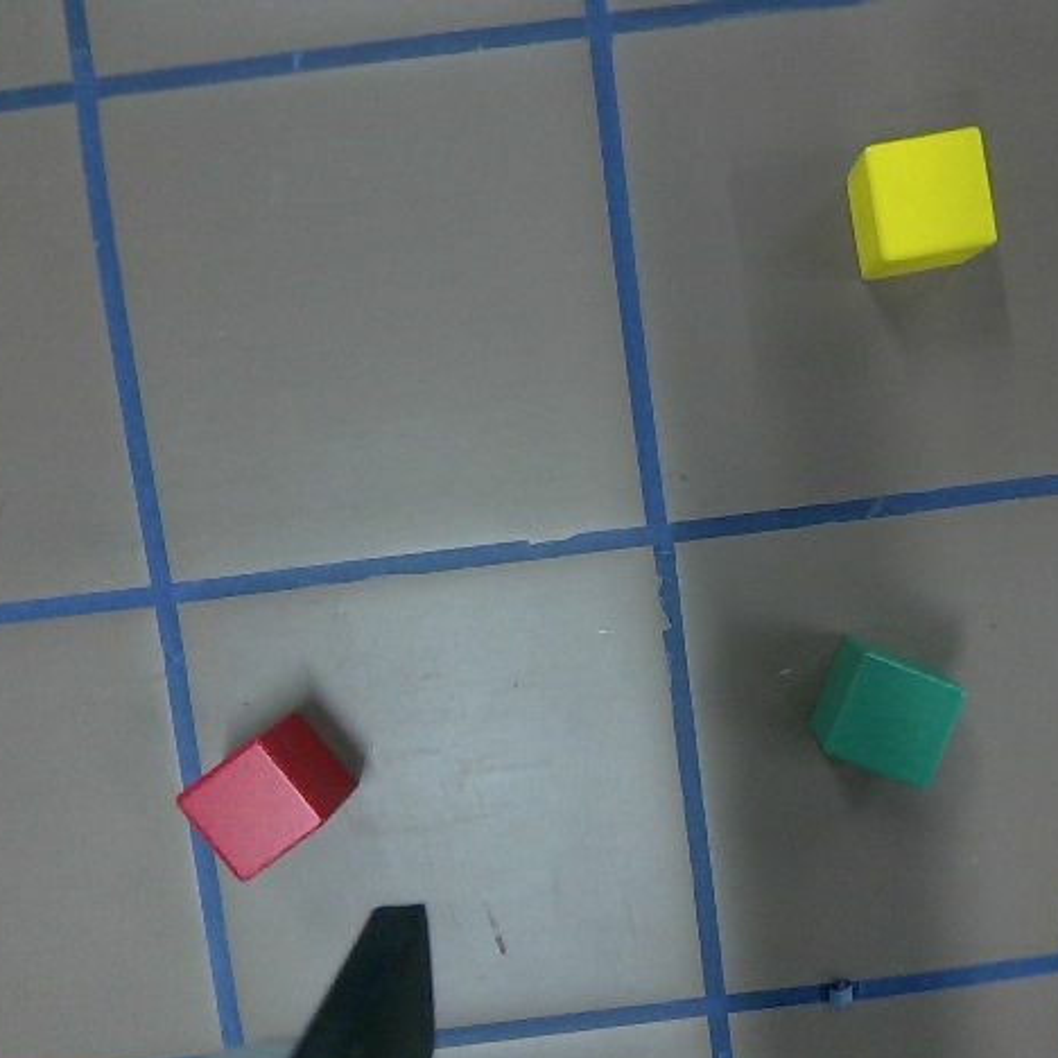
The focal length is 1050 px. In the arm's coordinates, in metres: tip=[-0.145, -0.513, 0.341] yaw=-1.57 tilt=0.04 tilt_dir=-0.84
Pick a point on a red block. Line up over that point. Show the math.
Red block: at (274, 792)
Going straight down, the gripper lands at: (668, 606)
Offset right in the picture ≈ -0.176 m
Offset up in the picture ≈ -0.070 m
Picture right, in the arm's axes = (cos(yaw), sin(yaw)) = (cos(-1.57), sin(-1.57)) = (0.001, -1.000)
Picture up, in the arm's axes = (-sin(yaw), cos(yaw)) = (1.000, 0.001)
Move = offset right × picture right + offset up × picture up = -0.176 × (0.001, -1.000) + (-0.070) × (1.000, 0.001) = (-0.070, 0.176) m
Goal = tip + move = (-0.145, -0.513) + (-0.070, 0.176) = (-0.215, -0.337) m
Distance to move = √((-0.070)² + 0.176²) = 0.189 m
Lined up before moving (within 0.02 m)? 0.189 ≥ 0.02, so no
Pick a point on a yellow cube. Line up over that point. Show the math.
Yellow cube: at (921, 209)
Going straight down, the gripper lands at: (668, 606)
Offset right in the picture ≈ 0.108 m
Offset up in the picture ≈ 0.173 m
Picture right, in the arm's axes = (cos(yaw), sin(yaw)) = (cos(-1.57), sin(-1.57)) = (0.001, -1.000)
Picture up, in the arm's axes = (-sin(yaw), cos(yaw)) = (1.000, 0.001)
Move = offset right × picture right + offset up × picture up = 0.108 × (0.001, -1.000) + 0.173 × (1.000, 0.001) = (0.173, -0.108) m
Goal = tip + move = (-0.145, -0.513) + (0.173, -0.108) = (0.028, -0.621) m
Distance to move = √(0.173² + (-0.108)²) = 0.204 m
Lined up before moving (within 0.02 m)? 0.204 ≥ 0.02, so no
